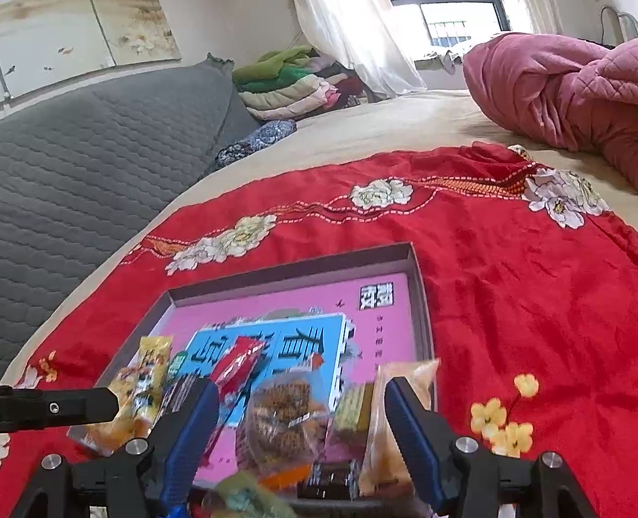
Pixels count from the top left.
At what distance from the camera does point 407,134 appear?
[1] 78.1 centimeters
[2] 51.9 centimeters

1

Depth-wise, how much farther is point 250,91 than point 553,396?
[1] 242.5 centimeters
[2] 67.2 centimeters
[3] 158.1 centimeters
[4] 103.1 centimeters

3

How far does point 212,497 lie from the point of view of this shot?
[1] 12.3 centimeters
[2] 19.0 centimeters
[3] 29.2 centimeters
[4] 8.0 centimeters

1

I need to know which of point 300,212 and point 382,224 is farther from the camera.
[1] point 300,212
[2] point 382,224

1

